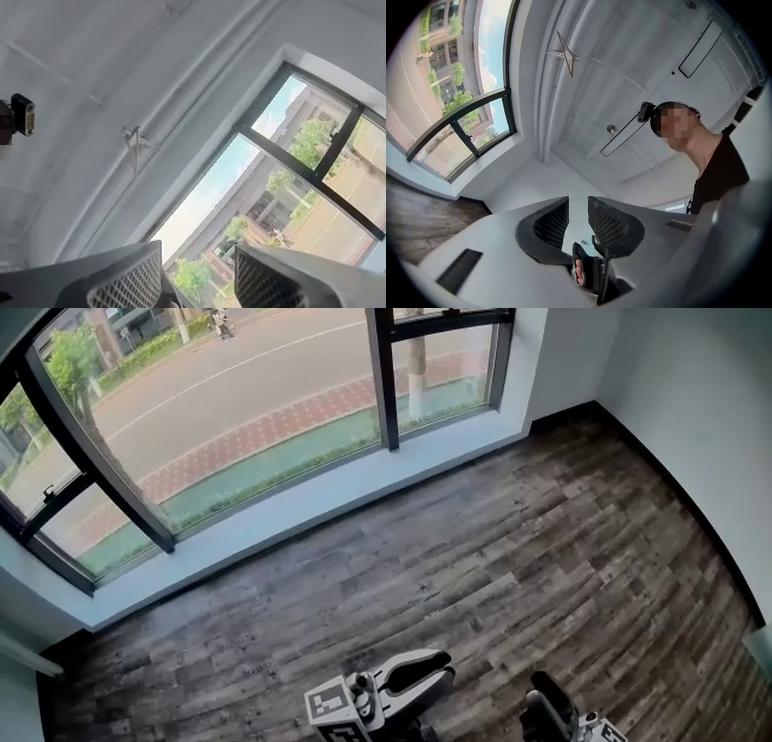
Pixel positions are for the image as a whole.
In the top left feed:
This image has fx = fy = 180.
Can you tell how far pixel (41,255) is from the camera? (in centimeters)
169 centimeters

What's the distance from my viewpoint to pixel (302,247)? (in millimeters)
1269 millimeters

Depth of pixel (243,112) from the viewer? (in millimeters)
1572 millimeters

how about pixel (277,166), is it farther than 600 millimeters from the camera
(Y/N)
Y

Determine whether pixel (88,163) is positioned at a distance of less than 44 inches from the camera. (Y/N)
N

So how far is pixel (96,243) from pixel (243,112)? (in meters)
1.85 meters

